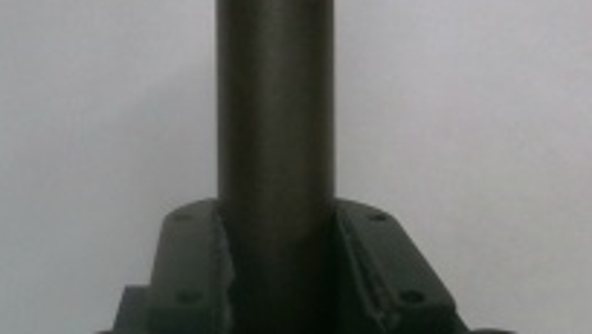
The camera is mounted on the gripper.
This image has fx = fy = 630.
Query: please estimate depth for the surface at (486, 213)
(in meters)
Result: It's 0.182 meters away.
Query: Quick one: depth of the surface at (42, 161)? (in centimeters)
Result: 15.9 centimeters.
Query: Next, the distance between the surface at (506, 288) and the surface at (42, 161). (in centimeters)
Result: They're about 12.9 centimeters apart.
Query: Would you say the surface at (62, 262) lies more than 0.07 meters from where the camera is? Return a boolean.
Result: true
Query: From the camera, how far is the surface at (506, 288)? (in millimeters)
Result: About 177 millimeters from the camera.
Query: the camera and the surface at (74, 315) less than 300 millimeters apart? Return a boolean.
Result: true
